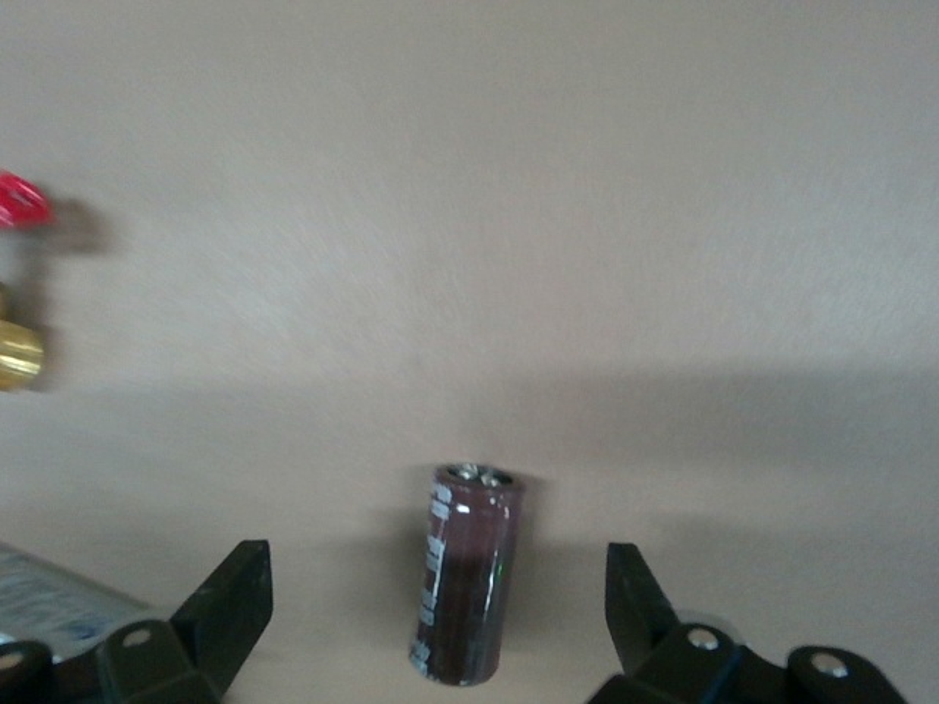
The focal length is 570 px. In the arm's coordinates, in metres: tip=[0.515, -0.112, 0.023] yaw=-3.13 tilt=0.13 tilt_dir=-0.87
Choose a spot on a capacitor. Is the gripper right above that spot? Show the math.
Capacitor: pixel (470, 577)
Going straight down, the gripper lands at: (442, 564)
Offset right in the image: about 0.009 m
Offset up in the image: about -0.004 m
Image right, in the arm's axes = (cos(yaw), sin(yaw)) = (cos(-3.13), sin(-3.13)) = (-1.000, -0.012)
Image up, in the arm's axes = (-sin(yaw), cos(yaw)) = (0.012, -1.000)
Move = offset right * image right + offset up * image up = 0.009 * (-1.000, -0.012) + (-0.004) * (0.012, -1.000) = (-0.009, 0.004) m
New position = tip + move = (0.515, -0.112) + (-0.009, 0.004) = (0.506, -0.108) m
Length of the move = sqrt((-0.009)^2 + 0.004^2) = 0.010 m
Lined up (within 0.02 m)? 0.010 < 0.02, so yes
